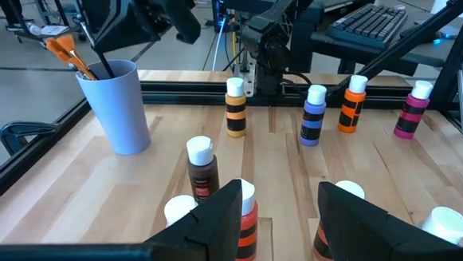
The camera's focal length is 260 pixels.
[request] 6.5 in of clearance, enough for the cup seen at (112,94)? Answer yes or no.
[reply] yes
